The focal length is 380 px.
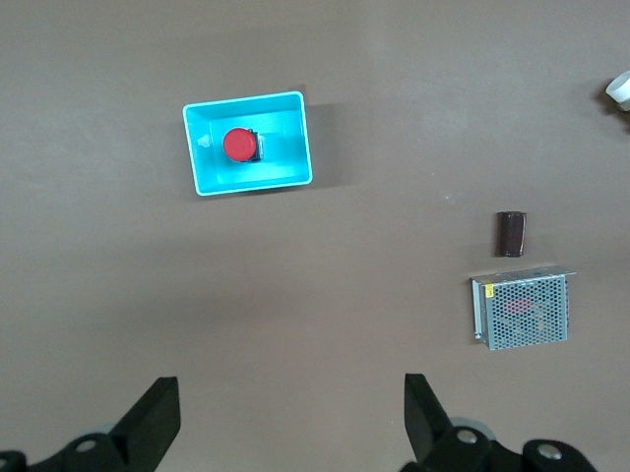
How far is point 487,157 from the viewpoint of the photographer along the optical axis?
0.521m

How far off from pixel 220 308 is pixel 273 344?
0.096 m

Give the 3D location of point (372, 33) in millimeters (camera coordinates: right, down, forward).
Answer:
(71, -269, 493)

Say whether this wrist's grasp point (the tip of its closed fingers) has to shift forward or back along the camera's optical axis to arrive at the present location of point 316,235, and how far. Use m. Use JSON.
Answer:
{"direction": "forward", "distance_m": 0.381}

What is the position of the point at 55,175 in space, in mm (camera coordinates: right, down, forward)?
(-370, -91, 533)

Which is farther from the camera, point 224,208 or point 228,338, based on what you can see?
point 228,338

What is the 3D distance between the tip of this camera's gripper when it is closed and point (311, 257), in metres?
0.389

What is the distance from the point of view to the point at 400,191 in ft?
1.745

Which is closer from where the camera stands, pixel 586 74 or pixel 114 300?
pixel 586 74

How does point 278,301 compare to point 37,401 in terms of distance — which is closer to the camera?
point 278,301

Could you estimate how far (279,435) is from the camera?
609 millimetres

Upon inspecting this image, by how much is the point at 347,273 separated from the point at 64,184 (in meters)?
0.423

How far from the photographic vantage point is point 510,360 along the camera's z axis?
0.579m

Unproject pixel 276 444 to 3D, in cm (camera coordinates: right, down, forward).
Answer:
(-6.8, 33.1, 61.3)

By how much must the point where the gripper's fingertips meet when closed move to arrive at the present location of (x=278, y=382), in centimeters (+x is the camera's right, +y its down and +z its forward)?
(-5.2, 15.8, 42.6)

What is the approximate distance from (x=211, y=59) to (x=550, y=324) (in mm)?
587

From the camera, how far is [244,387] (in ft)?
1.945

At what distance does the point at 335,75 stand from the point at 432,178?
7.55 inches

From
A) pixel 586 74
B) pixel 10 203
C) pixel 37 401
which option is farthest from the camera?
pixel 37 401

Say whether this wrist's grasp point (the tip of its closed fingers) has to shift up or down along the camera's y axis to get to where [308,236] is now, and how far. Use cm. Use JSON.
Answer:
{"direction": "up", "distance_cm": 6.8}

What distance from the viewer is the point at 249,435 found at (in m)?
0.610

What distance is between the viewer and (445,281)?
1.824 feet

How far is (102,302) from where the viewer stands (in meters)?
0.568

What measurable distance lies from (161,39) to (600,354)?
2.545 ft

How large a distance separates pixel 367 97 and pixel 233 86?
0.589ft

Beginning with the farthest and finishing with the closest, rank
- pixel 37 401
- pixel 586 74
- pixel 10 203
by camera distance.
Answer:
1. pixel 37 401
2. pixel 10 203
3. pixel 586 74

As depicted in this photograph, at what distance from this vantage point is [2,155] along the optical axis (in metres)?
0.529
